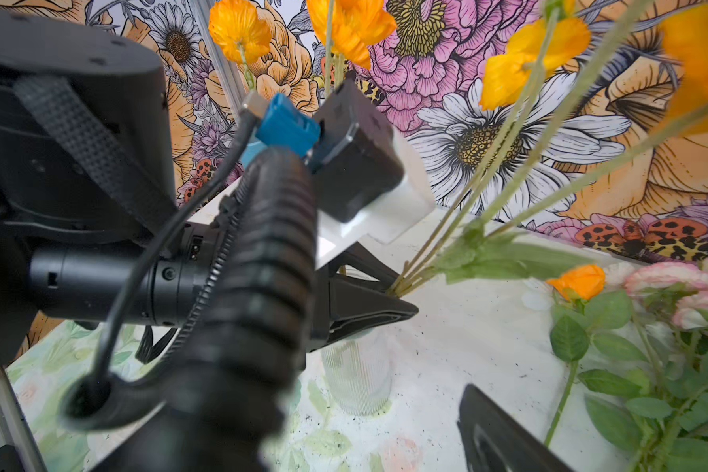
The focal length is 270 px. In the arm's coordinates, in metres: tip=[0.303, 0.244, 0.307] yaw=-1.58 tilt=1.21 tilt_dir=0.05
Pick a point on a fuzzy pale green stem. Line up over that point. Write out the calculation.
Fuzzy pale green stem: at (329, 48)
Where the gripper would land: (331, 396)
Gap right in the picture ≈ 0.007 m
Gap up in the picture ≈ 0.188 m
Picture right, in the arm's axes = (cos(yaw), sin(yaw)) = (cos(-1.58), sin(-1.58)) = (-0.009, -1.000)
Picture up, in the arm's axes = (-sin(yaw), cos(yaw)) = (1.000, -0.009)
Move = gap right × picture right + gap up × picture up = 0.007 × (-0.009, -1.000) + 0.188 × (1.000, -0.009) = (0.188, -0.009) m
New position = tip + move = (0.303, 0.244) + (0.188, -0.009) = (0.491, 0.235) m
Length of the move = √(0.188² + (-0.009)²) = 0.188 m
Lined up already (within 0.02 m)? 0.188 ≥ 0.02, so no
